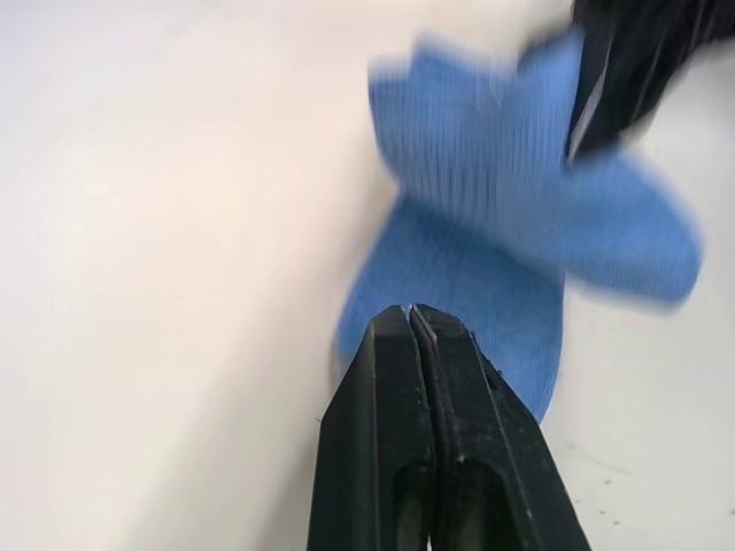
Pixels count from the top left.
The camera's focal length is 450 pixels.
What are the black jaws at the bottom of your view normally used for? Gripping and picking things up
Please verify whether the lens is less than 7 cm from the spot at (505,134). no
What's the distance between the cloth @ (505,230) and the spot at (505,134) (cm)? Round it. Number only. 3
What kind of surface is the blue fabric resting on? A plain white surface
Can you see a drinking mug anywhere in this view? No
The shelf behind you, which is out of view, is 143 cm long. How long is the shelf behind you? 143 cm
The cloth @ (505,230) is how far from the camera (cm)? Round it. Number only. 13
